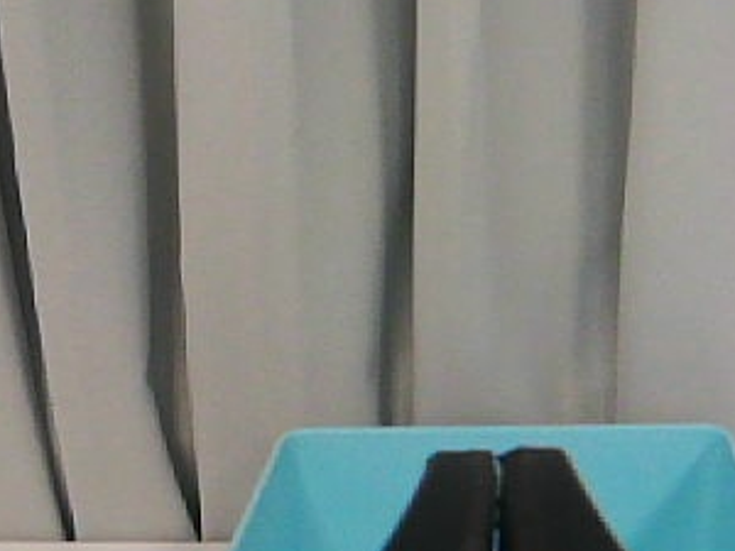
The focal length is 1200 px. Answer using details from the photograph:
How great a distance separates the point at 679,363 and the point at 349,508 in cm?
19.4

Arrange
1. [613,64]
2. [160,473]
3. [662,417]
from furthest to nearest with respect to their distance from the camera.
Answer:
[160,473]
[662,417]
[613,64]

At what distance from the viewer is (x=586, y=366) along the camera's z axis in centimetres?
68.5

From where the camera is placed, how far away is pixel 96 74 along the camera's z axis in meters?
0.628

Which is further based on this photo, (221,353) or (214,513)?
(214,513)

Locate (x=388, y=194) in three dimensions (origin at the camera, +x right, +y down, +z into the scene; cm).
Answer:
(1.1, -4.4, 65.3)

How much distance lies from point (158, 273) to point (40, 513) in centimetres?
17.9

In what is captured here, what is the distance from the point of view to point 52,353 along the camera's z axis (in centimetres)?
69.4

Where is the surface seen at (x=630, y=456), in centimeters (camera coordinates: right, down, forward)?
(13.6, 9.4, 61.6)

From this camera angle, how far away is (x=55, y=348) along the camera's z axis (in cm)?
69.1

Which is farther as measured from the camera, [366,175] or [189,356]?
[189,356]

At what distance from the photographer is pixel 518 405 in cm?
68.5

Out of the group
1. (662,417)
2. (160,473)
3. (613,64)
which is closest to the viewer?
(613,64)

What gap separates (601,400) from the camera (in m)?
0.692

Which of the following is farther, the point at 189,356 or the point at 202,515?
the point at 202,515

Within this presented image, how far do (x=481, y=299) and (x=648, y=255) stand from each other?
93 mm

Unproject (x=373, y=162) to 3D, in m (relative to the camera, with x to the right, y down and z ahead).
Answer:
(0.003, -0.060, 0.639)

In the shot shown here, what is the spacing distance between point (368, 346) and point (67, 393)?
173mm

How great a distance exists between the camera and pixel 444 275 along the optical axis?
64.7cm

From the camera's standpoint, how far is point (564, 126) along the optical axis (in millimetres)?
626

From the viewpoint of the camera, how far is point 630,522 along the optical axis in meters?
0.627

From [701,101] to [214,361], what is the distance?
11.76 inches
